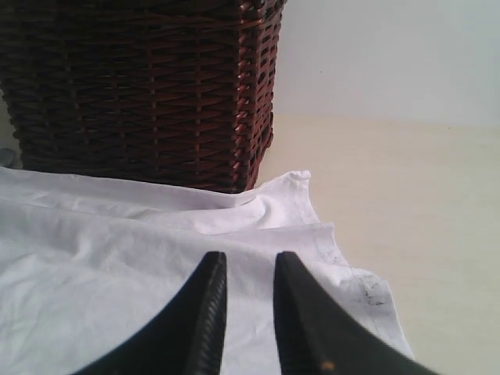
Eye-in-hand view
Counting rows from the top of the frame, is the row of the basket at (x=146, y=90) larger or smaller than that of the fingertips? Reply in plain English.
The row number is smaller for the basket at (x=146, y=90).

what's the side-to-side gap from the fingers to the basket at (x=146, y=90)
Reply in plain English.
To line the gripper up with the basket, it needs to move 0.094 m to the left.

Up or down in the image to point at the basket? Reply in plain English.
To line up on the basket, the camera view shows the gripper should go up.

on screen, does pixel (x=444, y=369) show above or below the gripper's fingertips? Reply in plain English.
Pixel (x=444, y=369) appears below the gripper's fingertips in the camera image.

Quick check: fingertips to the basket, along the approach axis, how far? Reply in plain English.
The axial distance from the jaws to the basket is 0.263 m.

